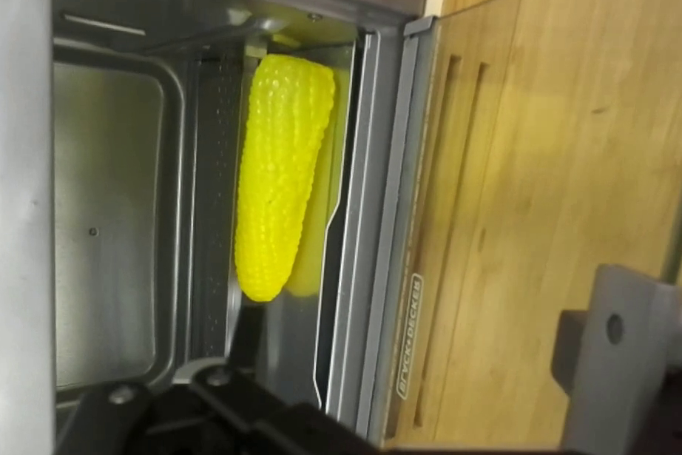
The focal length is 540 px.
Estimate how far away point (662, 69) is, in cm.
23.8
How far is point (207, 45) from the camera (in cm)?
35.5
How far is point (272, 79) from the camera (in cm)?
31.0
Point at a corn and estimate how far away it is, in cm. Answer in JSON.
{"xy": [291, 85], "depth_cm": 30.8}
